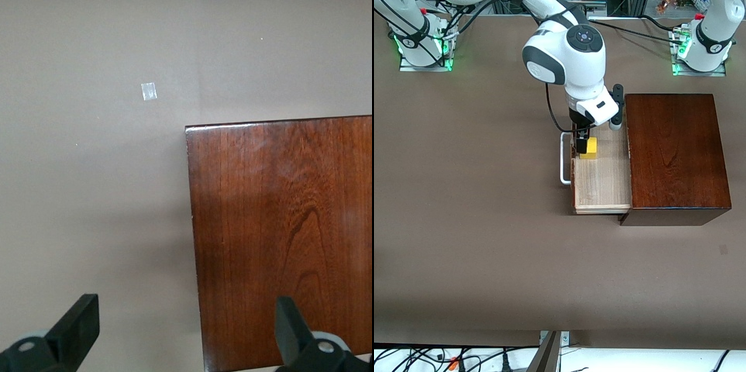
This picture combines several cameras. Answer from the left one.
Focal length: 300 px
(1) Need depth of the box at (290, 233) from the camera. Round it. Don't use digits.
Solution: Thirty-nine centimetres.
(2) Is the box at (290, 233) positioned to the left or right of the gripper in this frame?
Solution: Right.
